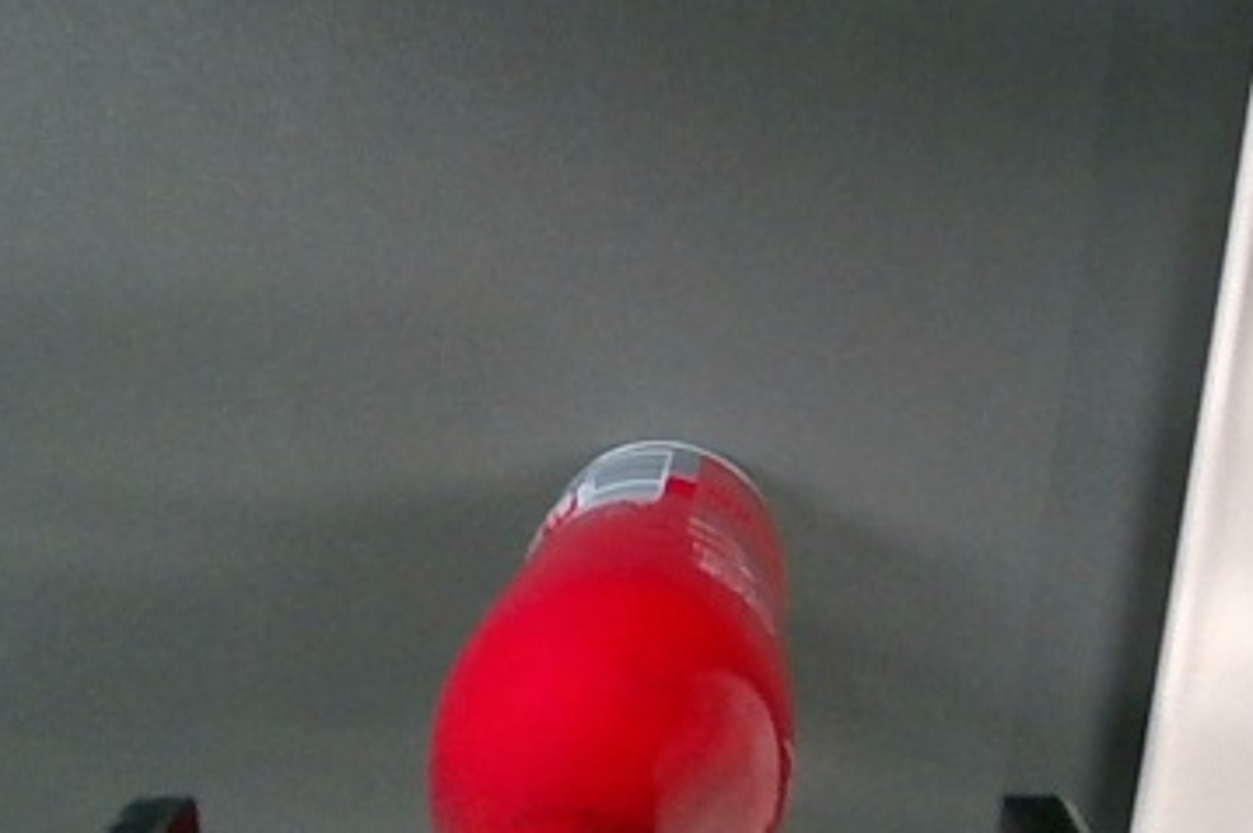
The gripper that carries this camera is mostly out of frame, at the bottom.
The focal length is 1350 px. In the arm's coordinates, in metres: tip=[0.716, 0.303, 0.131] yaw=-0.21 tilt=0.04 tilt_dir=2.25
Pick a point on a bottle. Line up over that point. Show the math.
Bottle: pixel (610, 761)
Spot straight below the gripper: (585, 822)
Error right in the picture ≈ 0.003 m
Error up in the picture ≈ 0.008 m
Picture right, in the arm's axes = (cos(yaw), sin(yaw)) = (cos(-0.21), sin(-0.21)) = (0.978, -0.208)
Picture up, in the arm's axes = (-sin(yaw), cos(yaw)) = (0.208, 0.978)
Move = error right × picture right + error up × picture up = 0.003 × (0.978, -0.208) + 0.008 × (0.208, 0.978) = (0.005, 0.007) m
Target = tip + move = (0.716, 0.303) + (0.005, 0.007) = (0.721, 0.310) m
Length of the move = √(0.005² + 0.007²) = 0.009 m
Lined up to begin with (within 0.02 m)? 0.009 < 0.02, so yes
